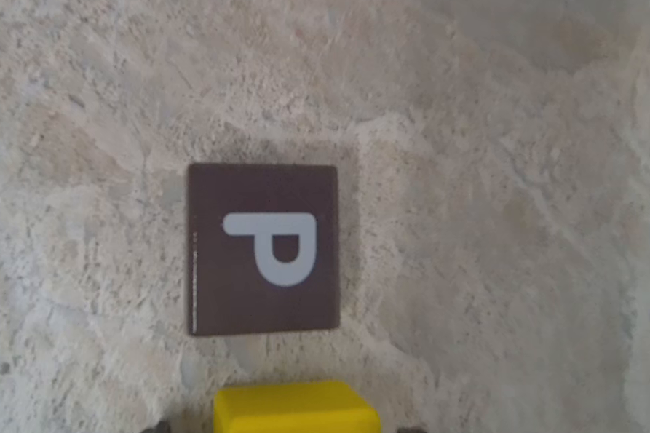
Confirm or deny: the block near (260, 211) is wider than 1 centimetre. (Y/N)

Y

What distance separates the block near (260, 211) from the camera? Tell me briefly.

Along the camera's viewing axis, the block near (260, 211) is 9.6 centimetres out.

